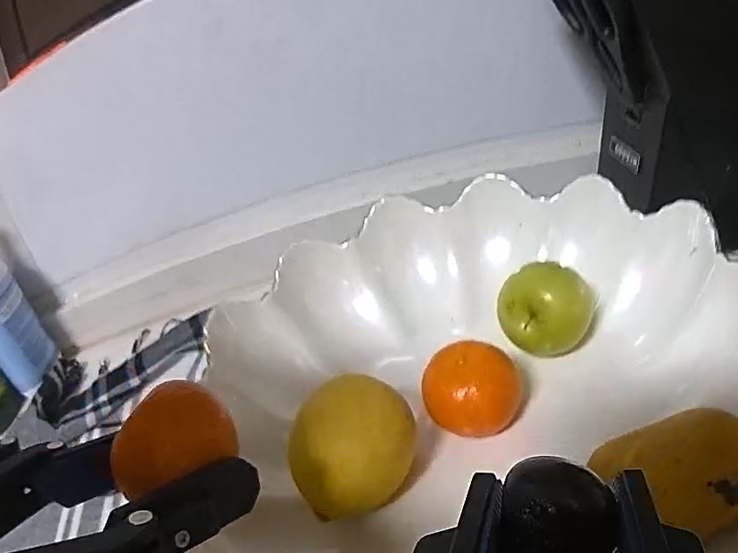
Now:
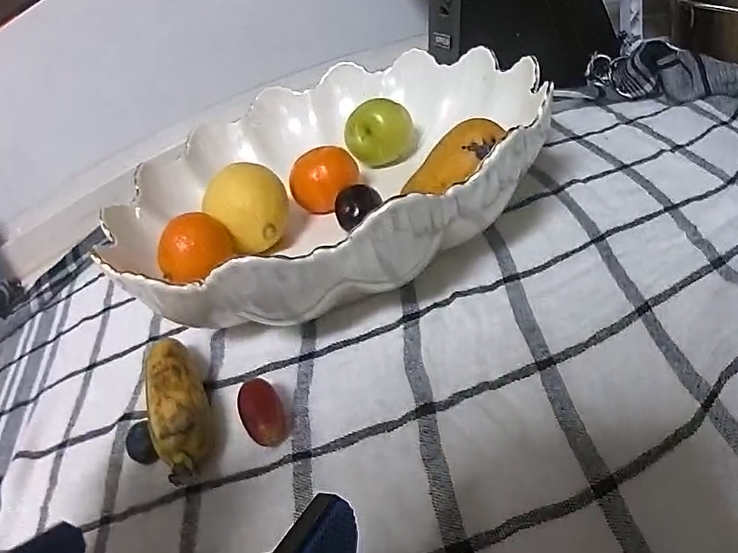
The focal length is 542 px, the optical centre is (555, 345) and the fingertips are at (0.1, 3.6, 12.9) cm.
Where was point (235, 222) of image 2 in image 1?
[349, 481]
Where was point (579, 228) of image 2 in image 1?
out of view
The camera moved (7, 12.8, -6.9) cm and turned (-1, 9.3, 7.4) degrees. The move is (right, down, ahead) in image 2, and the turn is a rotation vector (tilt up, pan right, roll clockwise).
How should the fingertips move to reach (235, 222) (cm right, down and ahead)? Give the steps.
In image 1: (349, 481)
Lens distortion: too large to triangulate
Estimated depth ~ 25.0 cm
Right of the camera ~ -17.3 cm
Down from the camera ~ -6.6 cm
From the fingertips = (right, down, depth) - fingertips = (-17.3, -6.6, 25.0) - (0.1, 3.6, 12.9) = (-17.4, -10.2, 12.1) cm
If I closed now, would that point be between the fingertips? no
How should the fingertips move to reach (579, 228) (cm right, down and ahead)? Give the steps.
In image 1: out of view, so can't triangulate
Estimated depth ~ 28.8 cm
Right of the camera = (x - centre x) * depth / focal length = (579 - 555) * 28.8 / 542 = 1.3 cm
Down from the camera = (y - centre y) * depth / focal length = (228 - 345) * 28.8 / 542 = -6.2 cm
From the fingertips = (right, down, depth) - fingertips = (1.3, -6.2, 28.8) - (0.1, 3.6, 12.9) = (1.2, -9.8, 15.9) cm
If I closed now, would that point be between the fingertips? no
